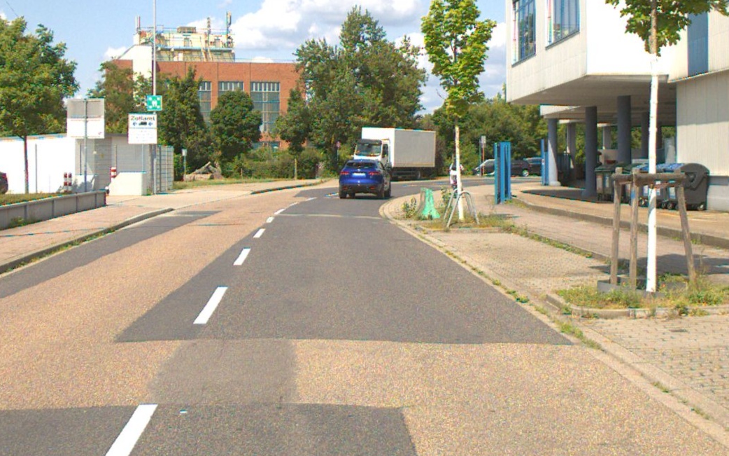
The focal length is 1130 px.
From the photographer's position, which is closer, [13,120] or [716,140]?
[13,120]

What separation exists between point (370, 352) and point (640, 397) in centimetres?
226

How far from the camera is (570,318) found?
36.3 ft

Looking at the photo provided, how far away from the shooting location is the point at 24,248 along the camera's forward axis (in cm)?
1905

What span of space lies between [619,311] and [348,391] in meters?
4.86

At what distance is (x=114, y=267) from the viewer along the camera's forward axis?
16.1m

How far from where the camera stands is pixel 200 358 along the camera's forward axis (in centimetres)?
841

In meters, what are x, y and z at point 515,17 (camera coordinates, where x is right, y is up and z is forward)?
(7.35, 9.67, 54.46)

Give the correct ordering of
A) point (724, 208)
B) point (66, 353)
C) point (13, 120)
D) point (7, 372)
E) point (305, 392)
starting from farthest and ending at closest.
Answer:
point (724, 208) → point (13, 120) → point (66, 353) → point (7, 372) → point (305, 392)

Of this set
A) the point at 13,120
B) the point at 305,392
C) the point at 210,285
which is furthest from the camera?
the point at 13,120

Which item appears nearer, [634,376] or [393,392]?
[393,392]

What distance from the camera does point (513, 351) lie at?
9062mm

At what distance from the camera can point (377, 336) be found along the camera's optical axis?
958cm

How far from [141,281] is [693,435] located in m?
8.77

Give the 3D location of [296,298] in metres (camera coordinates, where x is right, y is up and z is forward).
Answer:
(-0.73, -0.72, 12.17)

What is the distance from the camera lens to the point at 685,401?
7.35m

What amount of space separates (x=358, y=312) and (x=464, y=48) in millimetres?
15789

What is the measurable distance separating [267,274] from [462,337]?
5471 mm

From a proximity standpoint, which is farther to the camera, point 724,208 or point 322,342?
point 724,208

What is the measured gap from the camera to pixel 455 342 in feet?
31.2

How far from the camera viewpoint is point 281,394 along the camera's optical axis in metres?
7.11

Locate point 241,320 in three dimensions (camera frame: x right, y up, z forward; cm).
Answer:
(-114, -81, 1044)

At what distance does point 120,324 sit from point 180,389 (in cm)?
340
